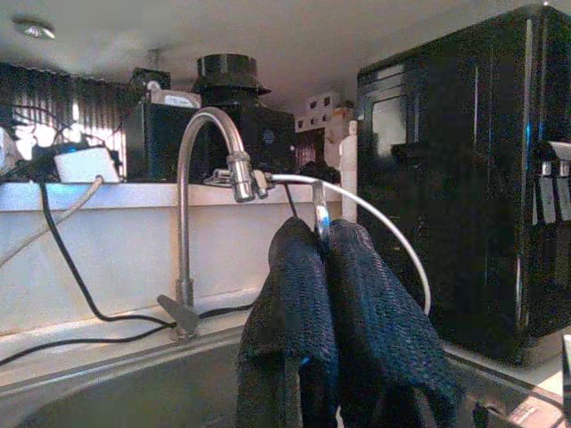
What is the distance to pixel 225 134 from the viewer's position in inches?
16.45

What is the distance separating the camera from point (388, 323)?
6.1cm

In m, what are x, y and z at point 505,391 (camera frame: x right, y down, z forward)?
(0.259, 0.208, 0.427)

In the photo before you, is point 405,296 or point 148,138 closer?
point 405,296

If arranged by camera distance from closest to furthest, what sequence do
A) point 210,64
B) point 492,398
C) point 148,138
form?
point 492,398
point 148,138
point 210,64

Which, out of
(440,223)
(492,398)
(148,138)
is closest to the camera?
(492,398)

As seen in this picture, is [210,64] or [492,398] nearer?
[492,398]

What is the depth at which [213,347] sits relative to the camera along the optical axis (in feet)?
1.793

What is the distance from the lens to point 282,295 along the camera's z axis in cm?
6.5

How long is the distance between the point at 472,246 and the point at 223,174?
1.160 ft

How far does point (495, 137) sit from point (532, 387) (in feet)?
1.023

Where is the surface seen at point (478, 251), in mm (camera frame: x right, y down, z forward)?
(261, 47, 492)

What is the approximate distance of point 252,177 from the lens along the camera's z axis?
0.396 m

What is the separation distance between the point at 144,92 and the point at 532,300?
0.760 metres

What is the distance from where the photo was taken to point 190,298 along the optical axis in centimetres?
56.6

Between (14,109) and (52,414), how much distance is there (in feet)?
1.356

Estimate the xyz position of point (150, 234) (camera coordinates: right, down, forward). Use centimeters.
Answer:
(-22.3, 2.9, 57.9)

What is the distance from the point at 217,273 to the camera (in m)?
0.660

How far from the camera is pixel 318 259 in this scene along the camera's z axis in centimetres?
7.6

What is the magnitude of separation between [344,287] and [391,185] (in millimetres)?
562

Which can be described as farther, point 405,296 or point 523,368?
point 523,368

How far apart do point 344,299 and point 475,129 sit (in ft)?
1.630

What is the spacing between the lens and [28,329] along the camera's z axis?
1.624 feet
